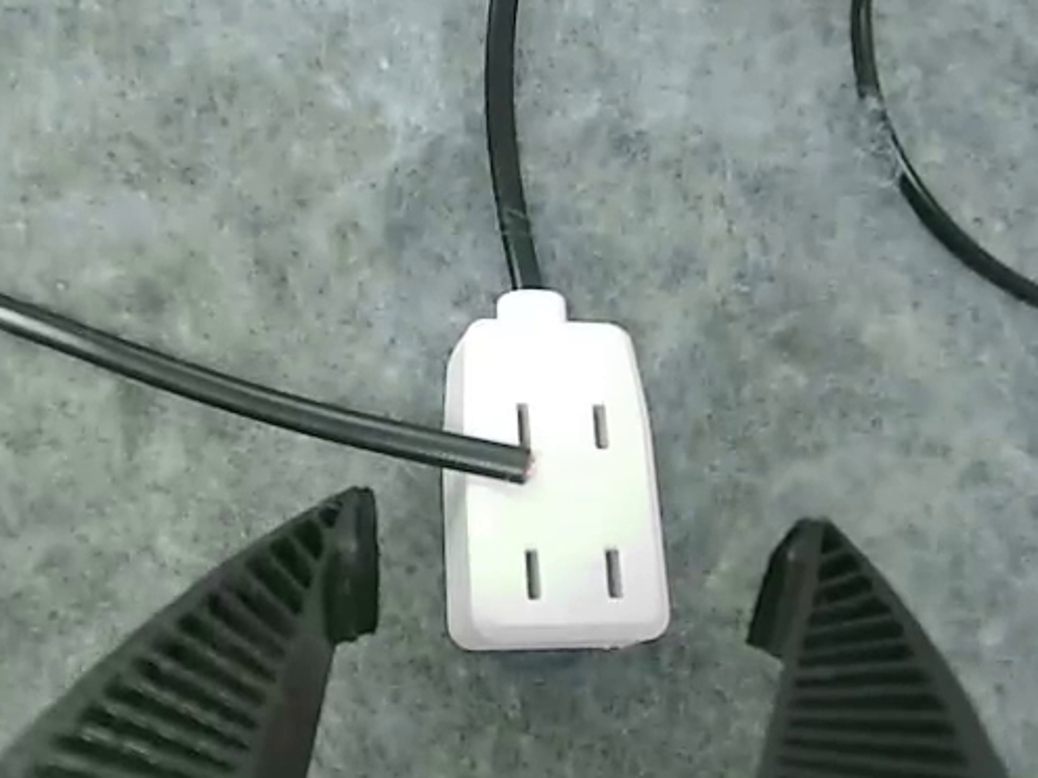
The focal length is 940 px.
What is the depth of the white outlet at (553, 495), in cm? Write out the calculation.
Real size ~ 5.6 cm
Edges: (547, 291), (559, 647)
Size in the image = sqrt((559 - 547)**2 + (647 - 291)**2) = 356 px
Distance = focal length * real size / size in the image = 940 * 5.6 / 356 = 14.8 cm
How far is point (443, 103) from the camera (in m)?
0.17
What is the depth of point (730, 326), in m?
0.17
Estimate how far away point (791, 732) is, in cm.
9.4
